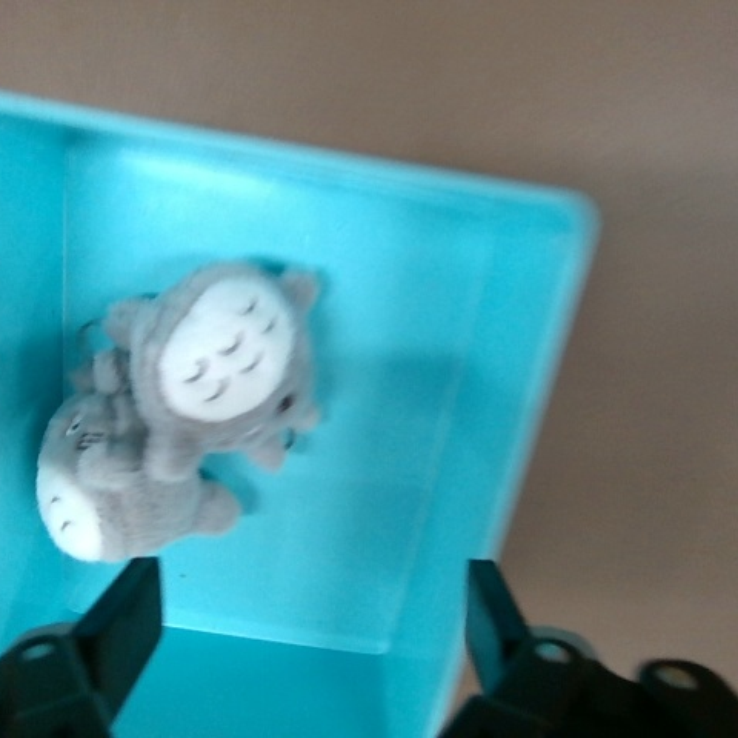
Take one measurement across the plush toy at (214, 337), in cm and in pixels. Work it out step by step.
Physical size ≈ 9.1 cm
Opposite edges: (206, 268), (228, 451)
Size in pixels = √((228 - 206)² + (451 - 268)²) = 184 px
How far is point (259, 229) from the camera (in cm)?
31.1
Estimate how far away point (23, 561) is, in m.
0.33
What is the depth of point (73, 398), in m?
0.32
